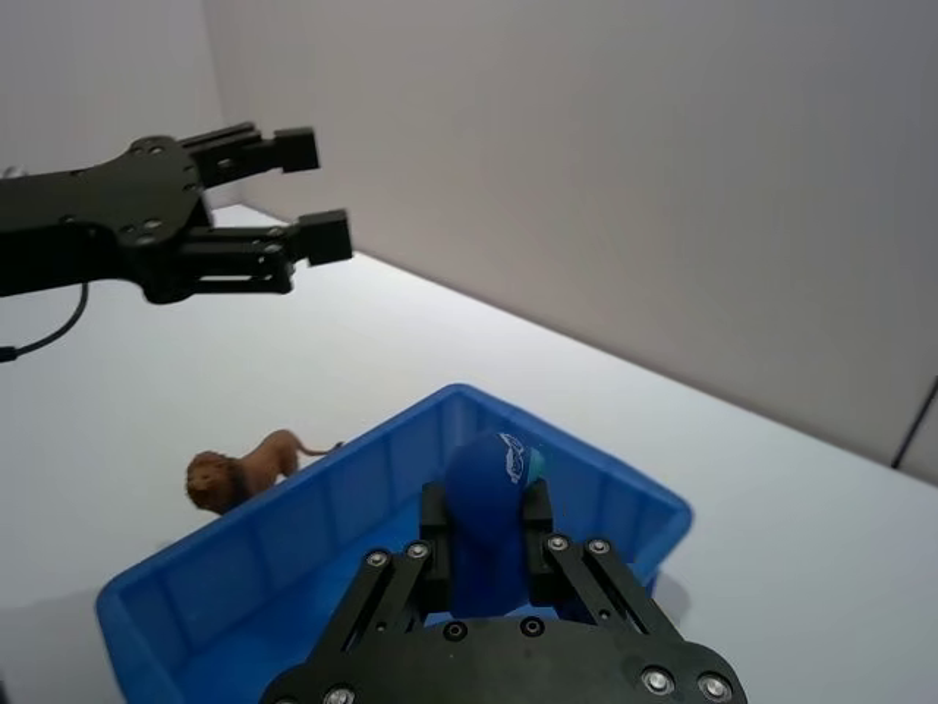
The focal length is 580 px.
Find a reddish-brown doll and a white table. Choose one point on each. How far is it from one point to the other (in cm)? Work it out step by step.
Reddish-brown doll: pixel (251, 467), depth ≈ 36.0 cm
White table: pixel (383, 330), depth ≈ 61.0 cm
Offset across the image ≈ 10.6 cm
Depth offset = 61.0 - 36.0 = 25.0 cm
Total distance = sqrt(offset across the image^2 + depth offset^2) = sqrt(10.6^2 + 25.0^2) = 27.2 cm
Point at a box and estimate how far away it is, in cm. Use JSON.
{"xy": [330, 492], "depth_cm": 33.8}
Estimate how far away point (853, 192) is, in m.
0.390
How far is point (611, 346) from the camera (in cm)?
57.4
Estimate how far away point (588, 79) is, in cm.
48.5
